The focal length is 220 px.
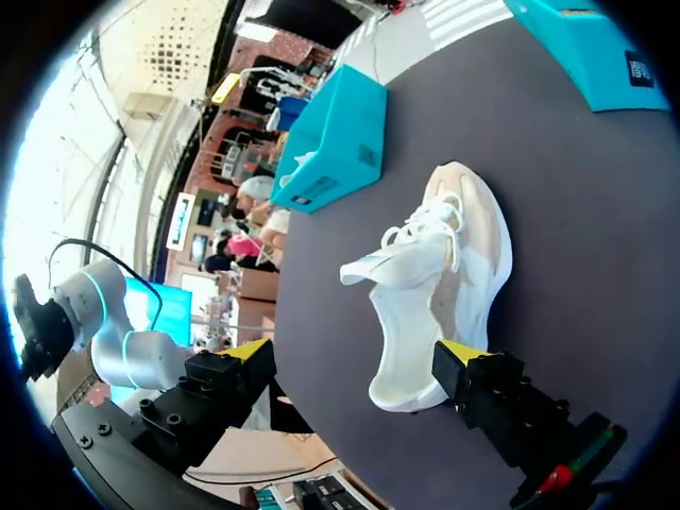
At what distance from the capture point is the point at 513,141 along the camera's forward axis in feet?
0.674

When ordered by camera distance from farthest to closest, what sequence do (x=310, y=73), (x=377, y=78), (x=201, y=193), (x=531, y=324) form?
(x=201, y=193) > (x=310, y=73) > (x=377, y=78) > (x=531, y=324)

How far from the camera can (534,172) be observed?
0.603 feet

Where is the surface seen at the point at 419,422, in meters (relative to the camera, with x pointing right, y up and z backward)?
(0.094, -0.235, -0.256)

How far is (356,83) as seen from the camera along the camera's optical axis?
40.3 centimetres

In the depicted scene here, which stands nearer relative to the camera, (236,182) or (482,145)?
(482,145)

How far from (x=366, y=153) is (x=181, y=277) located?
6.755m

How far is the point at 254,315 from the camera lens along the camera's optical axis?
2498mm

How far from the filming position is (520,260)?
0.197 metres

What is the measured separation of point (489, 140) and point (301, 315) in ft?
2.080

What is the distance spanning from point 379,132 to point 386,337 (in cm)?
42.2

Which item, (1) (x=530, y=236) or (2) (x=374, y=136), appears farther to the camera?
(2) (x=374, y=136)

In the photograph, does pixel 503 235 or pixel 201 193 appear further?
pixel 201 193

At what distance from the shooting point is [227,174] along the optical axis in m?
4.351

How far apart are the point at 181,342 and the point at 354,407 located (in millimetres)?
1272

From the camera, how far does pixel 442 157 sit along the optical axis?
307mm

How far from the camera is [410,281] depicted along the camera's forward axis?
153 millimetres

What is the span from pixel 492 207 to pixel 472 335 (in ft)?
0.439

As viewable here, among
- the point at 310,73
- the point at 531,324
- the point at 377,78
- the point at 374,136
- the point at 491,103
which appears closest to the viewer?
the point at 531,324

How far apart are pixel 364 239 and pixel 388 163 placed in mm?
164

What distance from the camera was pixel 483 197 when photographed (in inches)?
8.03

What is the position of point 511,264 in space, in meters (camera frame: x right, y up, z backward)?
(0.169, -0.003, -0.198)

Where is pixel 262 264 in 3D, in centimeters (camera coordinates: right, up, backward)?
(-142.0, -4.0, -326.7)
